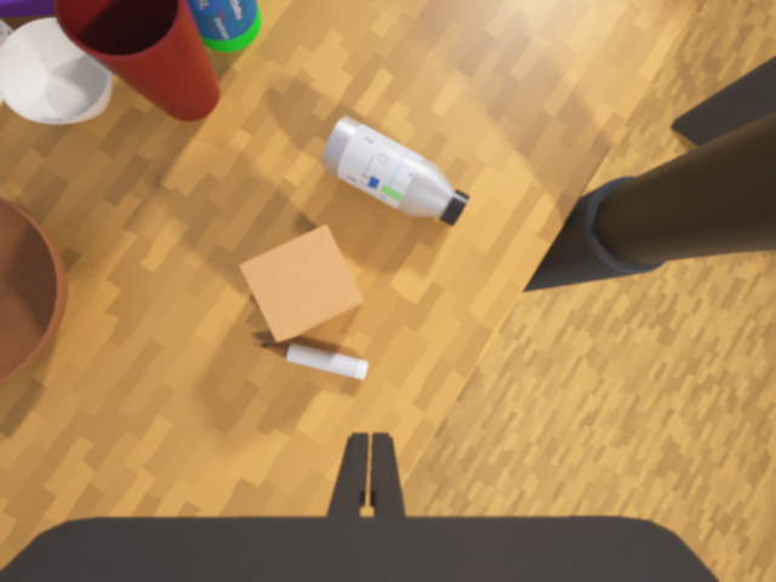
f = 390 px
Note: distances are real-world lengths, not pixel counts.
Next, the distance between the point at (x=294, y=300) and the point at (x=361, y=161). 12.3 cm
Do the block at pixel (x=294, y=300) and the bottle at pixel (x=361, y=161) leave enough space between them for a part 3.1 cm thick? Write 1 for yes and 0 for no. 1
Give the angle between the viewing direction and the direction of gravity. 6°
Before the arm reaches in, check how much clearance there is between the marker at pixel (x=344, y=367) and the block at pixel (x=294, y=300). 0.5 cm
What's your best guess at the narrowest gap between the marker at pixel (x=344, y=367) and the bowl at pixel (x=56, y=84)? 22.7 cm
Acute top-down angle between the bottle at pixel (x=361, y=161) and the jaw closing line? 27°
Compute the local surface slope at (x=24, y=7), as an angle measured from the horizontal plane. 90°
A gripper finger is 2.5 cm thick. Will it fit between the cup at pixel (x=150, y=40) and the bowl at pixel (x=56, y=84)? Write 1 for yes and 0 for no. 0
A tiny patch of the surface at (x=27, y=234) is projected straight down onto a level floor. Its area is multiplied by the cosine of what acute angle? 41°
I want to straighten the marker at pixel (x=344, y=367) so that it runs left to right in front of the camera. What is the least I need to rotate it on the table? 14°
